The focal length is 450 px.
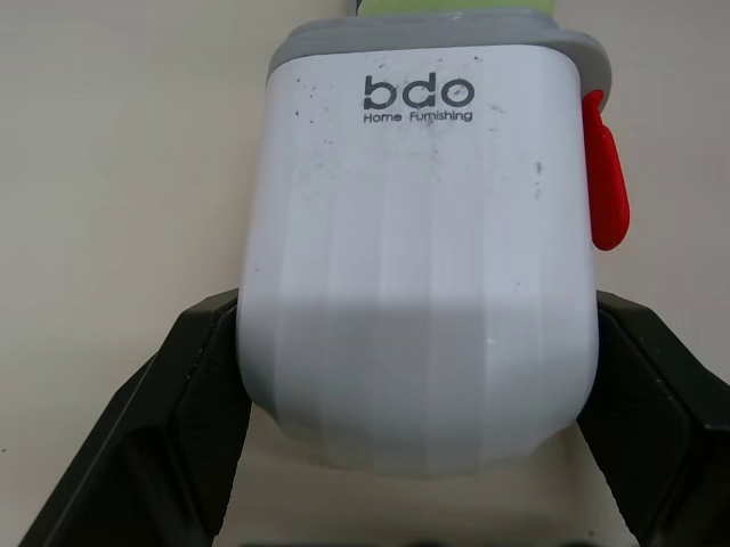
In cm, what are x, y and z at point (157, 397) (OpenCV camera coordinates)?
(-2.9, 1.7, 6.1)

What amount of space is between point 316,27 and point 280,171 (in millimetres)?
31

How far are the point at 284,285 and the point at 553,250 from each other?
0.137 feet

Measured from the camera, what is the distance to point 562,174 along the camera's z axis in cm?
7.4

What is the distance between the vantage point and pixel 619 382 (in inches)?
2.80

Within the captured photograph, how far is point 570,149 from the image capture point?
0.076 m

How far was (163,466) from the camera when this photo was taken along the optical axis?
2.37 inches

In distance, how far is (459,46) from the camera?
79 mm

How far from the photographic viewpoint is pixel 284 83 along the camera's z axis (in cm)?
8.3

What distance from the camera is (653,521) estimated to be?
65mm

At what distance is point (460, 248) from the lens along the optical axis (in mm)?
68

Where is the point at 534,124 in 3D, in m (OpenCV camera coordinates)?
(0.028, -0.025, 0.074)

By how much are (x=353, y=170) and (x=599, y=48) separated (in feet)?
0.179

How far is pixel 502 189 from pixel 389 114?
0.92 inches

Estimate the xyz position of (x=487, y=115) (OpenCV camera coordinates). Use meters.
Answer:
(0.020, -0.026, 0.075)

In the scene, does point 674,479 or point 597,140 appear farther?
point 597,140

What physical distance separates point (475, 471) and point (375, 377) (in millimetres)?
23

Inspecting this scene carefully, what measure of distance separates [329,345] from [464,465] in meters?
0.028

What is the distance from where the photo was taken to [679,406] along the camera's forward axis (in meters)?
0.059
